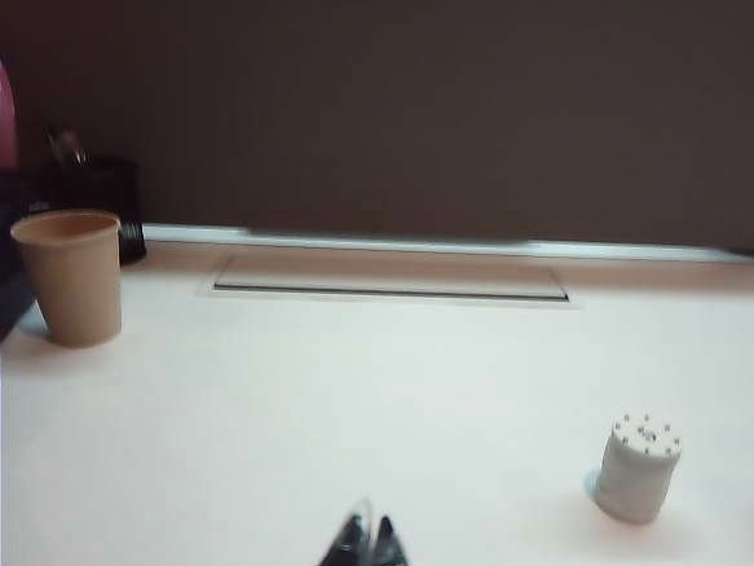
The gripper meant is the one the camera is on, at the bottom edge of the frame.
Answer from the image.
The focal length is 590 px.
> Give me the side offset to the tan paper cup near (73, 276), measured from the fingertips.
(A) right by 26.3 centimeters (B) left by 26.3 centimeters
B
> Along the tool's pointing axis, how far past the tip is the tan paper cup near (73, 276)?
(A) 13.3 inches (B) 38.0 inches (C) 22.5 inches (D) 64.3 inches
A
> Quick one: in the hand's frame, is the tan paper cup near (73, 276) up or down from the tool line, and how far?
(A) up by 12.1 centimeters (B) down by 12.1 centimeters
B
